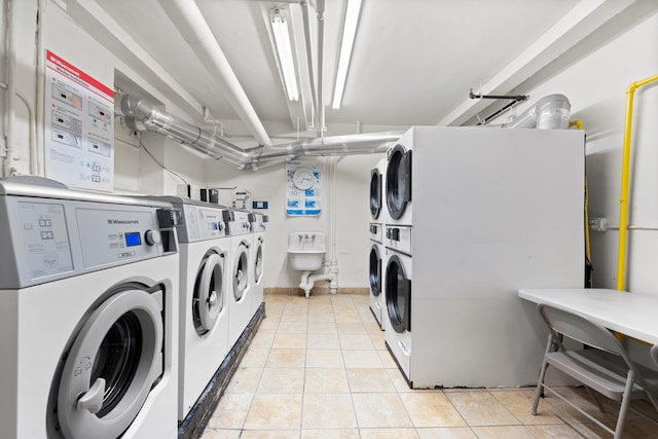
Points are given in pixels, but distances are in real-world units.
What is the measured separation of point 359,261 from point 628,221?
107 inches

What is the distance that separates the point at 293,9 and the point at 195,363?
2.14 meters

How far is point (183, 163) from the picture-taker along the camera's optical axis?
3.22 m

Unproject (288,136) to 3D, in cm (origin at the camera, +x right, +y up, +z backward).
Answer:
(-58, 120, -376)

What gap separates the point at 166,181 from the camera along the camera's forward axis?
2859 millimetres

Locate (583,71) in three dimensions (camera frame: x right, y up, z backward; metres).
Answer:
(1.93, 1.13, -1.99)

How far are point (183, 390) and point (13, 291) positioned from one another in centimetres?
92

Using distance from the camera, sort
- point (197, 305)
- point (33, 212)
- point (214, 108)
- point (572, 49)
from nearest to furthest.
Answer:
point (33, 212) < point (197, 305) < point (572, 49) < point (214, 108)

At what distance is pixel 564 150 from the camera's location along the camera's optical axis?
170 centimetres

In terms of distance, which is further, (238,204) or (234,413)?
(238,204)

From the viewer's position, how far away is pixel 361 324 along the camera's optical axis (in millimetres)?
2768

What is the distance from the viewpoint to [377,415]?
1.47 meters

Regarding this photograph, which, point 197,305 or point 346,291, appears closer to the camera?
point 197,305

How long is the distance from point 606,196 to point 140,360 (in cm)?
284

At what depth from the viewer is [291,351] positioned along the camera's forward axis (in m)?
2.17

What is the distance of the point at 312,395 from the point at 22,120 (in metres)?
2.23

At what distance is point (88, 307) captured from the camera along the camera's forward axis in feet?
2.13

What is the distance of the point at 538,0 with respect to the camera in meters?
1.63

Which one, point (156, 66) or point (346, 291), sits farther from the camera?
point (346, 291)

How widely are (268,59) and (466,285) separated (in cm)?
239

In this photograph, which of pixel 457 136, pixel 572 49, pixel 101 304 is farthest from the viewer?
pixel 572 49

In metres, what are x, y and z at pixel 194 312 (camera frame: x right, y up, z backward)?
(-0.66, -0.45, -1.28)

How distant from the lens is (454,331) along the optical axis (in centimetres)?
169
